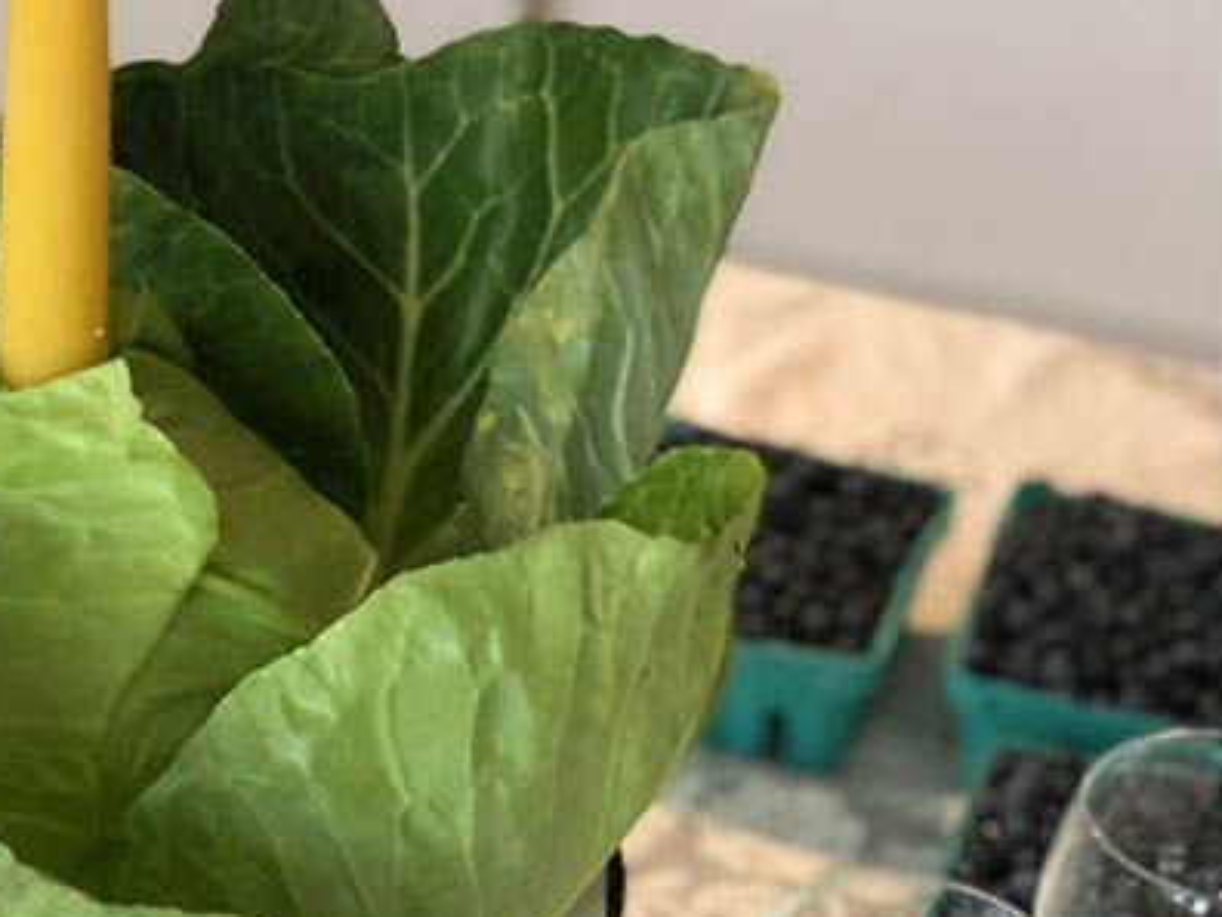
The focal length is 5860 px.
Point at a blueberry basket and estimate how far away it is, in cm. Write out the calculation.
Pixel: (806, 671)
Opposite edges: (782, 764), (850, 467)
Apparent span = sqrt((850 - 782)**2 + (764 - 467)**2) = 305 px
Real span ~ 7.6 cm
Distance from the camera = focal length * real span / apparent span = 5860 * 7.6 / 305 = 146.0 cm
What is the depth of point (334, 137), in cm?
121.1
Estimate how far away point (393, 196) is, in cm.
121.1
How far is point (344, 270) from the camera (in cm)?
121.8
